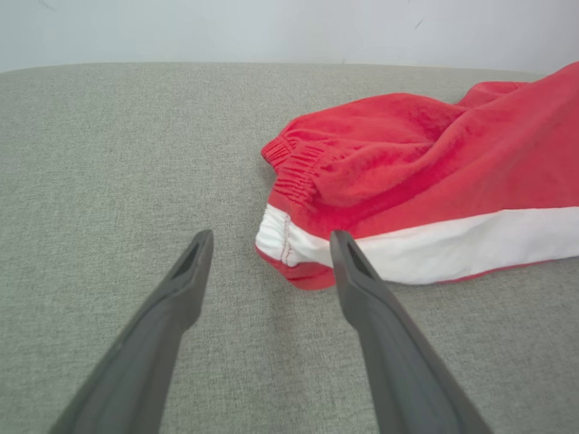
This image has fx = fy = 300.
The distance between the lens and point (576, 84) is 211 mm.
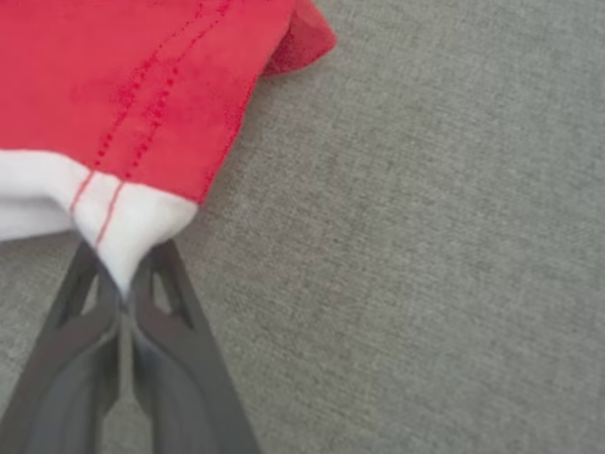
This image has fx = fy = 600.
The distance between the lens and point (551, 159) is 151 mm.
